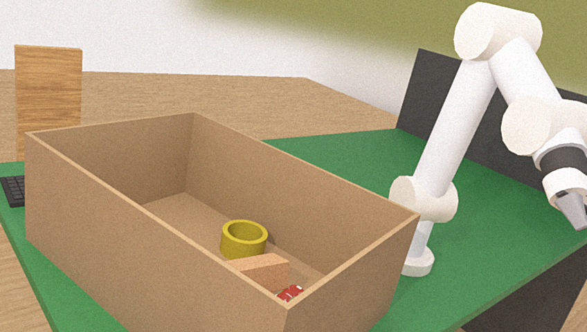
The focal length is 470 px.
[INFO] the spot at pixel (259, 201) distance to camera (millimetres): 1058
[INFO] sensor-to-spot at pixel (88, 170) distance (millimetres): 953
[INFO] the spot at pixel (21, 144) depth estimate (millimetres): 2111
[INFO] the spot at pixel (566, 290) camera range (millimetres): 1773
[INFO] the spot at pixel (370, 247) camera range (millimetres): 693
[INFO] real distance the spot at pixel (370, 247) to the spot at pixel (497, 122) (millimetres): 1435
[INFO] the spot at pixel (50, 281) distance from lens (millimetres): 810
